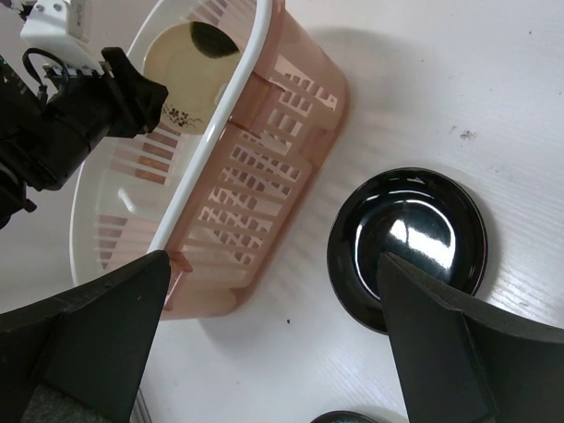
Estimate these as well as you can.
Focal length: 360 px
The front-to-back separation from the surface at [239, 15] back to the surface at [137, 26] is 21.3 cm.
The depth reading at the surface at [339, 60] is 45.1 cm.
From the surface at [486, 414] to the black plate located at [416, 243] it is 26.3 cm.
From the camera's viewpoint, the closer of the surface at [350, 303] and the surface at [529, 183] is the surface at [529, 183].
